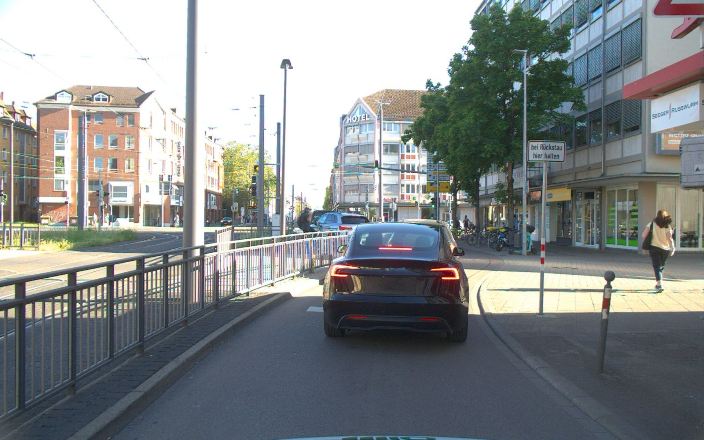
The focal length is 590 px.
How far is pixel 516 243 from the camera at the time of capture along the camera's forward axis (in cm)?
2646

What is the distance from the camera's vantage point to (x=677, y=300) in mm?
11018

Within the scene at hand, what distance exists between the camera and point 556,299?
11.1 metres

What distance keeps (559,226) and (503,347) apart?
31117 millimetres

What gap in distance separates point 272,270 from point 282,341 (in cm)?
418

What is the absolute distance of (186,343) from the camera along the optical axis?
6.50 m

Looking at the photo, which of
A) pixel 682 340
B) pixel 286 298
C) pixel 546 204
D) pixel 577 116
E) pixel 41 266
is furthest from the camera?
pixel 546 204

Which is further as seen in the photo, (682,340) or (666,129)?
(666,129)

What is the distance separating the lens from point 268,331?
7931 millimetres

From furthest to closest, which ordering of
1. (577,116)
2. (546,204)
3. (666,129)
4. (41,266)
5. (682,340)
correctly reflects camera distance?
(546,204), (577,116), (41,266), (666,129), (682,340)

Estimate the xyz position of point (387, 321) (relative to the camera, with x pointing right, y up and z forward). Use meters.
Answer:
(0.34, -1.14, 6.75)

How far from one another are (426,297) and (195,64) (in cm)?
551

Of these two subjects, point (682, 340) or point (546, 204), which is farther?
point (546, 204)

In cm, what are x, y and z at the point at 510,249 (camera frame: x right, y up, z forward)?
(703, -145, 2715)

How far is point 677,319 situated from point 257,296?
668 cm

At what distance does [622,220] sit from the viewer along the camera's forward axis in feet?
95.8

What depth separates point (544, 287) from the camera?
1324cm

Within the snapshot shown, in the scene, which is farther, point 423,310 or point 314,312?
point 314,312

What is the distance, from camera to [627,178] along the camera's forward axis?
2462cm

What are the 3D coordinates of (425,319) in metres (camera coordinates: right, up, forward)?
(0.75, -1.10, 6.62)

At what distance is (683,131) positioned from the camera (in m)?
9.21

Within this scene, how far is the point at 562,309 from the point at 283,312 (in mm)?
4587

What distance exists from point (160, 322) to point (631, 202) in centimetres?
2691
